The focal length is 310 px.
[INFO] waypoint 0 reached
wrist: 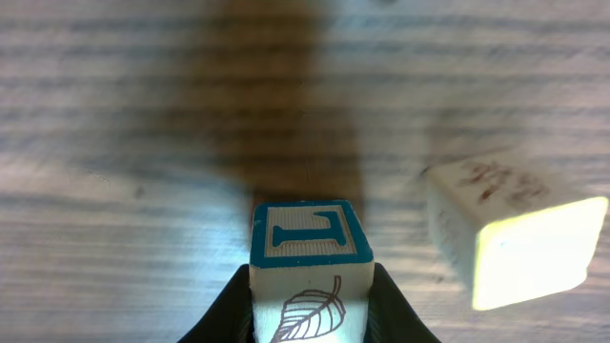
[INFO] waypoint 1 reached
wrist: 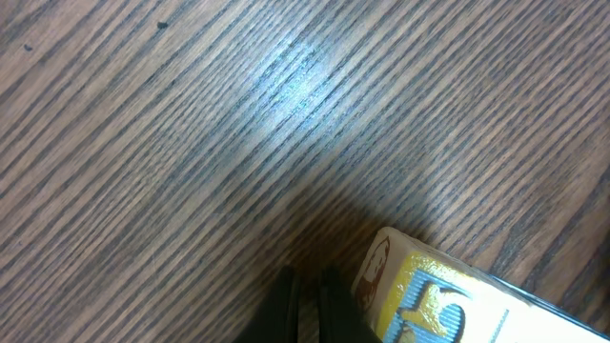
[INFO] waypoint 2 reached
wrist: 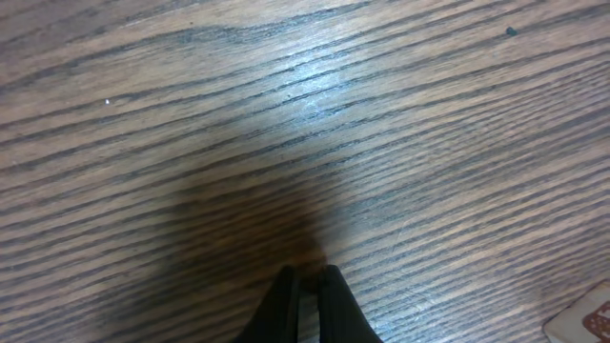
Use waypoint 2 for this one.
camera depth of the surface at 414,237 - 10.0 cm
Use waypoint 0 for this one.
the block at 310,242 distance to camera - 8.1 cm
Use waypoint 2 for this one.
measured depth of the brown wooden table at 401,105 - 9.8 cm
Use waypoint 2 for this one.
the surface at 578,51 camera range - 10.3 cm
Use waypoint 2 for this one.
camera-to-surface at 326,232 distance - 9.7 cm
